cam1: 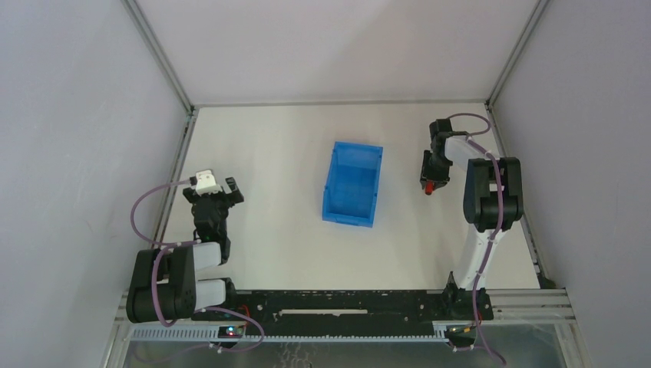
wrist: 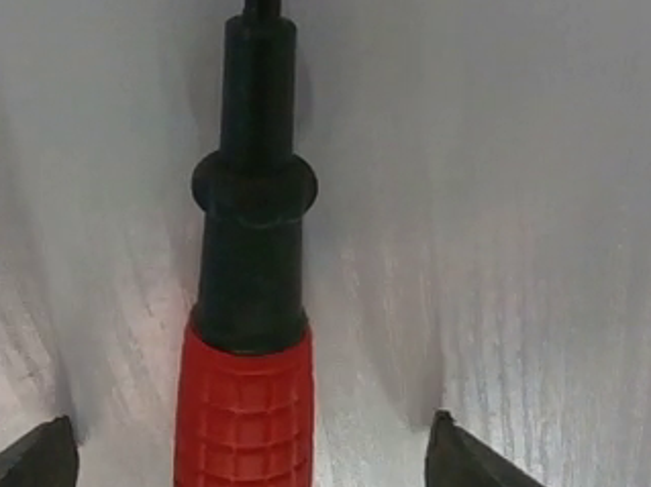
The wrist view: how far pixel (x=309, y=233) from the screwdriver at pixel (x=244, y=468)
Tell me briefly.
Somewhere around 1.4in.
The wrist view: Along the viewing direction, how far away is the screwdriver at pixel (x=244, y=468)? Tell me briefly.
Roughly 5.1in from the viewpoint.
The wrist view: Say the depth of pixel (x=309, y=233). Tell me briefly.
5.2in.
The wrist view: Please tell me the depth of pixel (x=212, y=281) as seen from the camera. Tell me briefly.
Maybe 4.7in.
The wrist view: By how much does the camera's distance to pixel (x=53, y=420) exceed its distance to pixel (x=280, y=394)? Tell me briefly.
0.9in.
